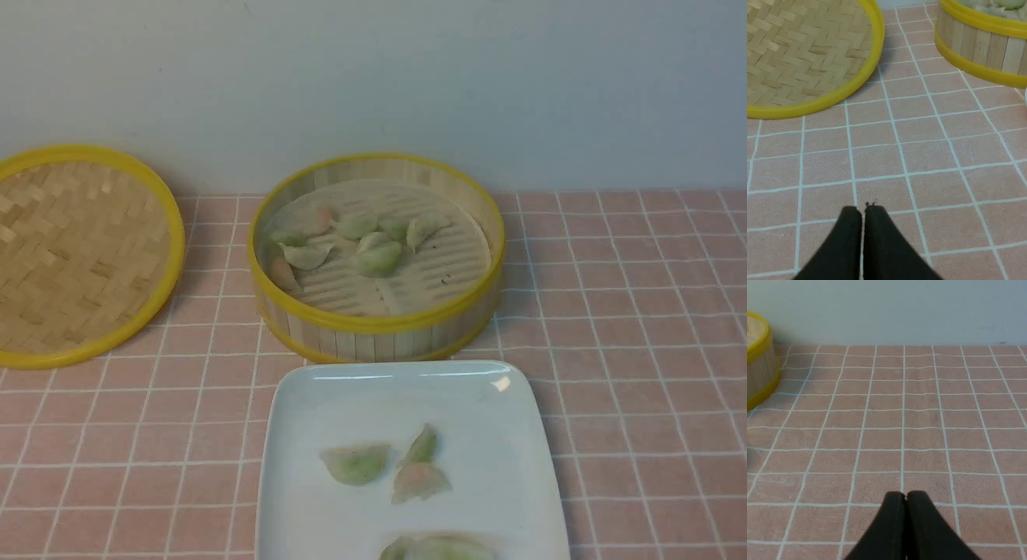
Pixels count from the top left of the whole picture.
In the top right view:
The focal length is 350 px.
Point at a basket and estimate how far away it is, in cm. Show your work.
Location: (1012, 53)
Endpoints: (1012, 86), (1023, 21)
Size in pixels = sqrt((1023 - 1012)^2 + (86 - 21)^2) = 66 px
True size ≈ 7.2 cm
Distance from the camera = focal length * true size / size in pixels = 350 * 7.2 / 66 = 38.2 cm
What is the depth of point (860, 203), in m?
0.293
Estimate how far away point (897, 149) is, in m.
0.339
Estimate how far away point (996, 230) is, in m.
0.266
